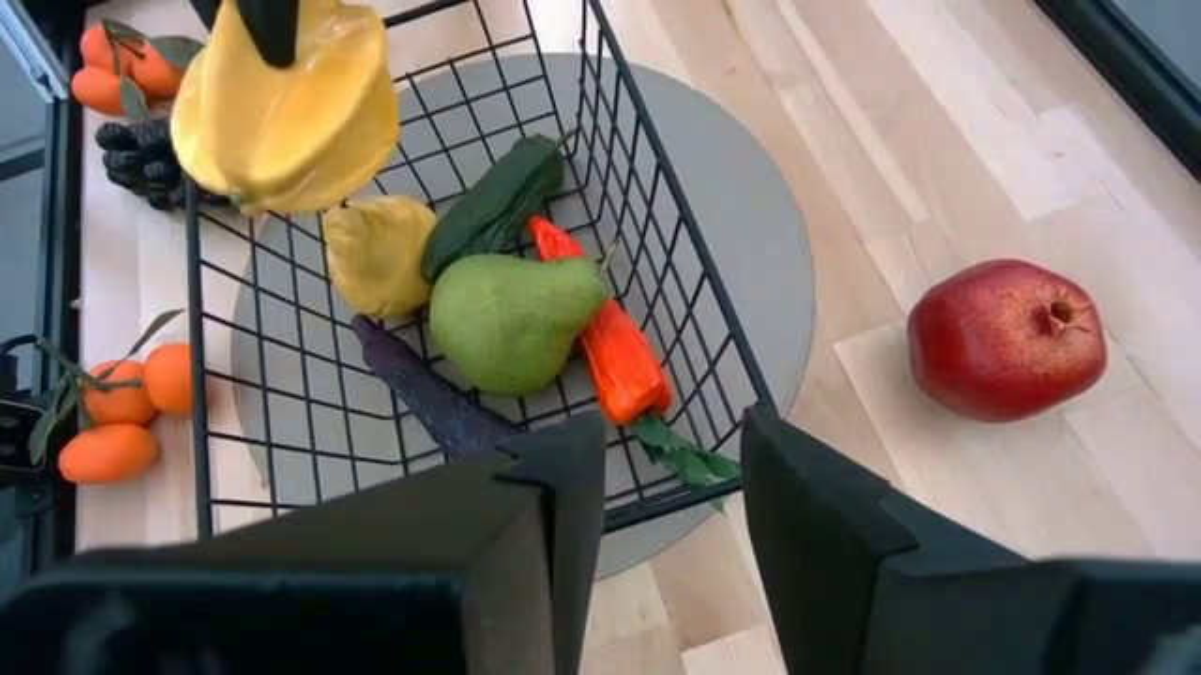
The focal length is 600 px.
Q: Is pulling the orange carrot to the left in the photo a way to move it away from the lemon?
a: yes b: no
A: b
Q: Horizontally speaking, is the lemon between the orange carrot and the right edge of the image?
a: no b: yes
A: a
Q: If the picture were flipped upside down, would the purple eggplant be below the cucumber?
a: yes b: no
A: b
